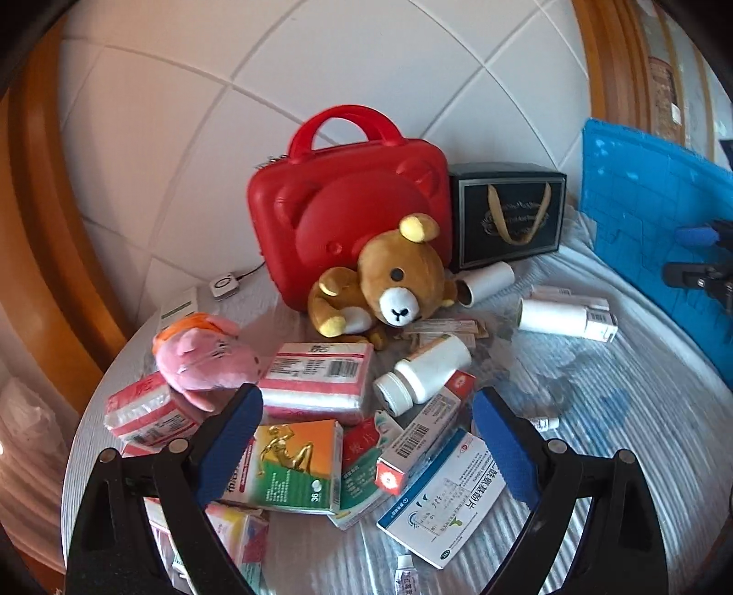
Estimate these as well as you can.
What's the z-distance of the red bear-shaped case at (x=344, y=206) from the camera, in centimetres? 33.7 cm
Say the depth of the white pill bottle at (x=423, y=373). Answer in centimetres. 27.0 cm
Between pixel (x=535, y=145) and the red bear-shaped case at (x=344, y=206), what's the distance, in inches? 27.0 in
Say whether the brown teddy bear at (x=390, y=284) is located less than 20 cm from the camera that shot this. Nope
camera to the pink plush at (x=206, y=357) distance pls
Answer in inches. 9.6 in
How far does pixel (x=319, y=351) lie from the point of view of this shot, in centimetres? 30.8 cm
